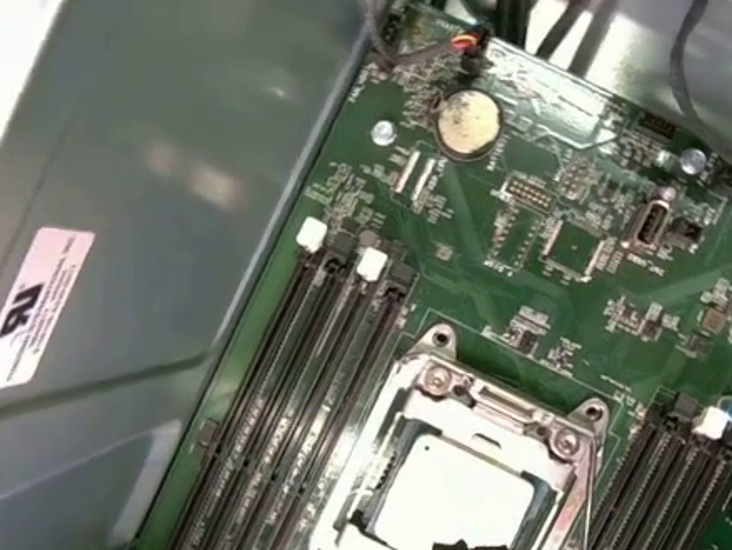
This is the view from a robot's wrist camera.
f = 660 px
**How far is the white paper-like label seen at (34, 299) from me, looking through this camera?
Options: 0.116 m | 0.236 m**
0.116 m

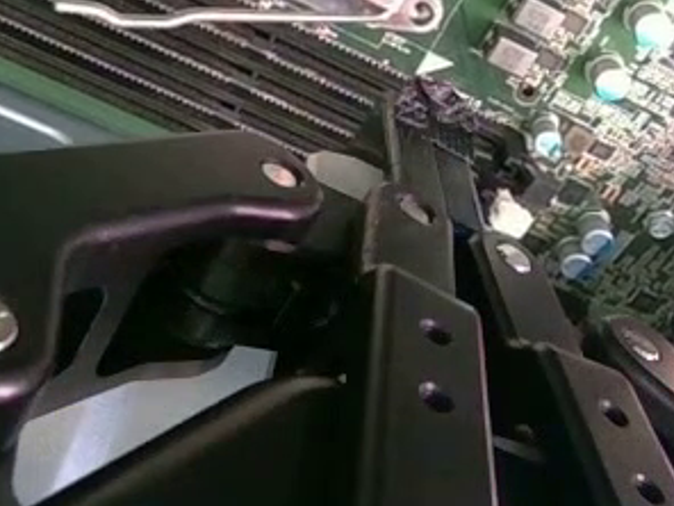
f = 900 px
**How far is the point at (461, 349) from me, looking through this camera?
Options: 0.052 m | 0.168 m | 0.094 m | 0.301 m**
0.094 m

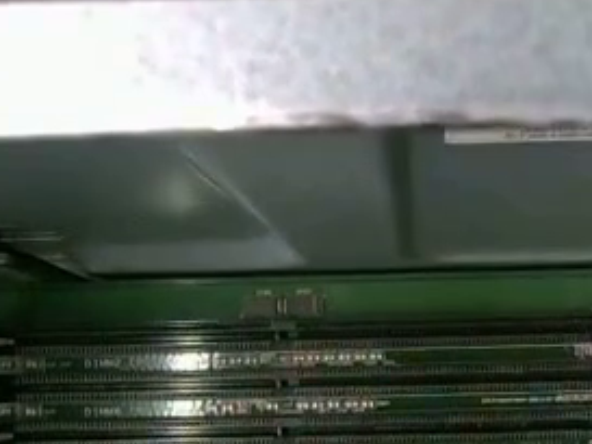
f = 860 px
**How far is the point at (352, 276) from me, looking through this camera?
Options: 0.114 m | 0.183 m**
0.183 m

